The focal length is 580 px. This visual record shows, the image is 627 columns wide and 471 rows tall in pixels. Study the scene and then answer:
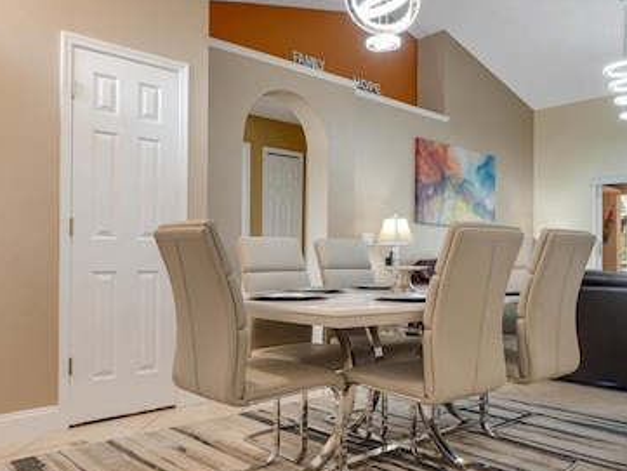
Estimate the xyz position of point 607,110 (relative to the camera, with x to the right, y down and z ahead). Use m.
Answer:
(3.81, -1.62, 7.65)

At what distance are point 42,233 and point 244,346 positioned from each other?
1.62 meters

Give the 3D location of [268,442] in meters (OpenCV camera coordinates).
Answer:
(-0.23, 1.03, 2.84)

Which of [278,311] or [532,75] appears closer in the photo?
[278,311]

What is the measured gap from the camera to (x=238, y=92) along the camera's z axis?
15.1 ft

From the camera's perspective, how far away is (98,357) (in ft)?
10.4

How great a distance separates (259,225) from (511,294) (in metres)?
4.60

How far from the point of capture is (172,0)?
3.56 meters

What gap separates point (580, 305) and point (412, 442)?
2.08 metres

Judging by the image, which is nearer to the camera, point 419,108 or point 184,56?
point 184,56

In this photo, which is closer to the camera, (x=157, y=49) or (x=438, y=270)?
(x=438, y=270)

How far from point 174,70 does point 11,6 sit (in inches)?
37.5

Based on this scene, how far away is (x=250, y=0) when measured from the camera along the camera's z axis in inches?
214

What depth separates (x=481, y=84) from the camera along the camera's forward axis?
302 inches

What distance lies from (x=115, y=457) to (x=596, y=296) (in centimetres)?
322

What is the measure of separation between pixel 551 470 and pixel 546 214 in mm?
6287

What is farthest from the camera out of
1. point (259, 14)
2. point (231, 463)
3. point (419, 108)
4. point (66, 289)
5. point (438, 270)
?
point (419, 108)

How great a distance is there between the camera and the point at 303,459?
8.45 feet

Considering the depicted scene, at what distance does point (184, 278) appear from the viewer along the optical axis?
6.72ft

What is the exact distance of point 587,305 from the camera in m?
4.02

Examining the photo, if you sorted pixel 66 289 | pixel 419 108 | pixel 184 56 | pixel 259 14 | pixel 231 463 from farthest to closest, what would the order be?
1. pixel 419 108
2. pixel 259 14
3. pixel 184 56
4. pixel 66 289
5. pixel 231 463

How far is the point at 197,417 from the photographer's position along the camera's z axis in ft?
10.8

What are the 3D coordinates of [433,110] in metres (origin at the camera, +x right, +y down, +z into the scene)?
(1.47, -1.53, 7.17)
